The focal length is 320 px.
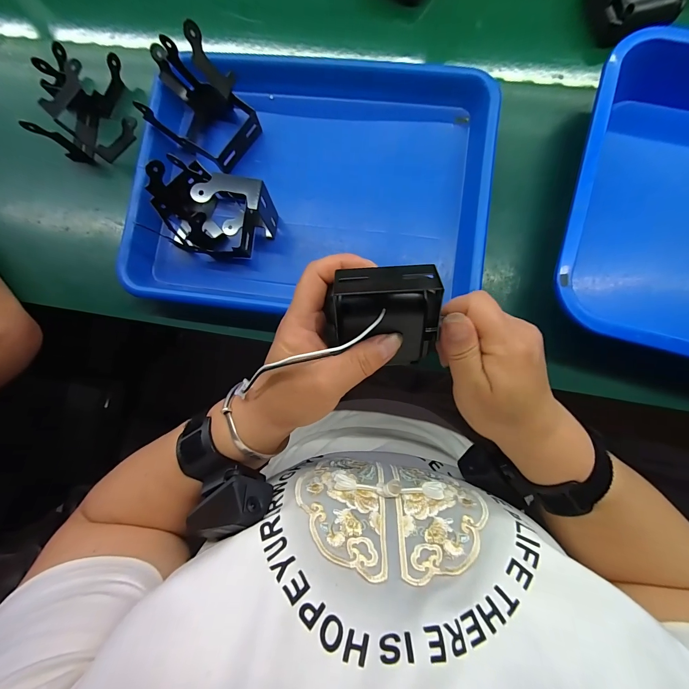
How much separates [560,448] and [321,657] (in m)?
0.19

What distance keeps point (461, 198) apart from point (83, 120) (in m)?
0.41

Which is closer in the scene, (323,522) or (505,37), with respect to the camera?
(323,522)

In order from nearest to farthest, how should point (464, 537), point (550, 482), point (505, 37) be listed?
point (464, 537) → point (550, 482) → point (505, 37)

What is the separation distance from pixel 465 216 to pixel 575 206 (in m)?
0.09

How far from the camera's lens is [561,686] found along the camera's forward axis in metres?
0.15

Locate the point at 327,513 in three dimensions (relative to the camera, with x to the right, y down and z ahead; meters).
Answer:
(-0.011, 0.110, 0.207)

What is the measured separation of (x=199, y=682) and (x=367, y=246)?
302mm

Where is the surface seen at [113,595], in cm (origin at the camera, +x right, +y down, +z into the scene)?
(-12.5, 13.6, 17.2)

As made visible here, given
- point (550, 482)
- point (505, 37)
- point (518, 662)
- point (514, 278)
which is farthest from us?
point (505, 37)

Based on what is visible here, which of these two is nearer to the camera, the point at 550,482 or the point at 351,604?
the point at 351,604

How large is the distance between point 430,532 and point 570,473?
0.343ft

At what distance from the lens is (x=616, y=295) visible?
0.953 feet

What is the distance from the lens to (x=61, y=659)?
14.7cm

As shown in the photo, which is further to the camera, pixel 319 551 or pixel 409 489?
pixel 409 489

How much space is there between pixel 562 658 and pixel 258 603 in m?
0.15

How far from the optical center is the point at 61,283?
33.4 centimetres

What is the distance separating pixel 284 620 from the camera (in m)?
0.15

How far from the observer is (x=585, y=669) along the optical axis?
0.511 feet

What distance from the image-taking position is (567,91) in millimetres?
316

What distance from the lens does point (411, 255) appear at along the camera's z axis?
0.30 m

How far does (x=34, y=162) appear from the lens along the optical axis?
35.2 cm

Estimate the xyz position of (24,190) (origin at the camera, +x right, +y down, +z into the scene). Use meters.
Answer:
(-0.351, -0.168, 0.349)
